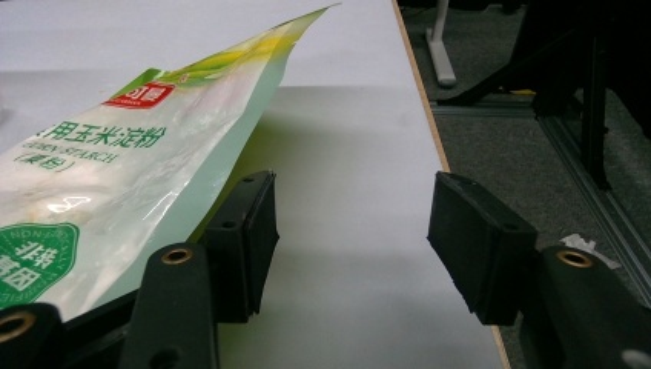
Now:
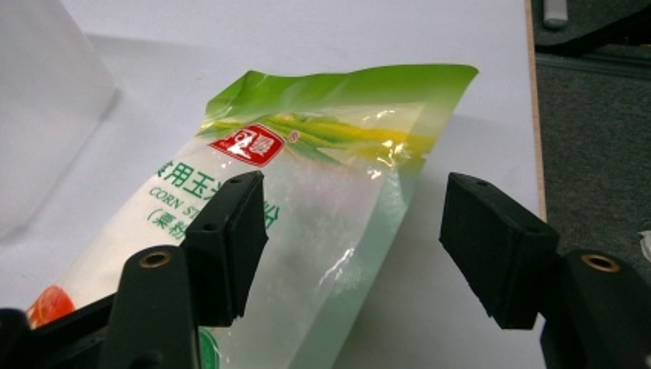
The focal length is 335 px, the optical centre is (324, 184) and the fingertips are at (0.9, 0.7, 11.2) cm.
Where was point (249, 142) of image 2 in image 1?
[140, 94]
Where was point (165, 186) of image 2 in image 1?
[43, 141]
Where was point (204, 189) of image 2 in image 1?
[89, 135]
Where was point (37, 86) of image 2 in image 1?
out of view
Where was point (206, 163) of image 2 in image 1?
[93, 117]
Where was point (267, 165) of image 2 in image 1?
[157, 105]
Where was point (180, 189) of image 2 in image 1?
[61, 140]
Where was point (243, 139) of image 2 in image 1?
[134, 93]
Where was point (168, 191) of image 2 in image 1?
[46, 143]
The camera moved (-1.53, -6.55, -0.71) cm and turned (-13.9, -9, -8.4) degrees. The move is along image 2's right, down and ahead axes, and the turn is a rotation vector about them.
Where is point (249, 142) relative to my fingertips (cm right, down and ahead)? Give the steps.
Match in image 1: (140, 94)
Lens distortion: small
Corrected for the turn = (140, 94) rotated by (13.9, 9, 8.4) degrees = (209, -15)
Shift in y = -15 - 142 = -157 px
Pixels from centre = -15 - 184 = -199 px
Depth = (focal length · move down - pixels from centre · move ahead) / shift = (335 · (-6.55) - (-199) · (-0.71)) / (-157) = (-2194.25 - 141.29) / (-157) = -2335.54 / (-157) = 14.9 cm
Right of the camera = (x - centre x) · depth / focal length = (249 - 324) · 14.9 / 335 = -3.3 cm
Down from the camera = (y - centre y) · depth / focal length = (142 - 184) · 14.9 / 335 = -1.9 cm
From the fingertips = (right, down, depth) - fingertips = (-3.3, -1.9, 14.9) - (0.9, 0.7, 11.2) = (-4.2, -2.6, 3.7) cm
Between the fingers? no
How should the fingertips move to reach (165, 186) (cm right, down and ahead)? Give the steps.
Match in image 1: (43, 141)
Lens distortion: small
Corrected for the turn = (43, 141) rotated by (13.9, 9, 8.4) degrees = (121, 27)
Shift in y = 27 - 186 = -159 px
Pixels from centre = 27 - 184 = -157 px
Depth = (focal length · move down - pixels from centre · move ahead) / shift = (335 · (-6.55) - (-157) · (-0.71)) / (-159) = (-2194.25 - 111.47) / (-159) = -2305.72 / (-159) = 14.5 cm
Right of the camera = (x - centre x) · depth / focal length = (165 - 324) · 14.5 / 335 = -6.9 cm
Down from the camera = (y - centre y) · depth / focal length = (186 - 184) · 14.5 / 335 = 0.1 cm
From the fingertips = (right, down, depth) - fingertips = (-6.9, 0.1, 14.5) - (0.9, 0.7, 11.2) = (-7.8, -0.6, 3.3) cm
Between the fingers? no
